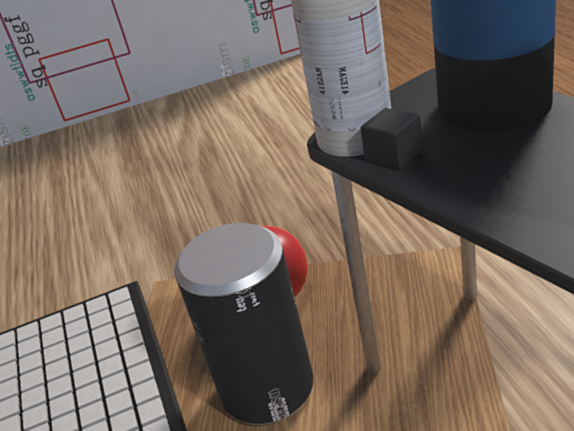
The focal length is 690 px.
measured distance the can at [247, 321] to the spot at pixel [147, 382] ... 0.125 meters.
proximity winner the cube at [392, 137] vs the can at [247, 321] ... The cube.
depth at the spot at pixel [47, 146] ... 0.870 meters.
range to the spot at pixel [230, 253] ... 0.409 meters.
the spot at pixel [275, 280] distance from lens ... 0.400 meters.
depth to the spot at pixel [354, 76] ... 0.338 meters.
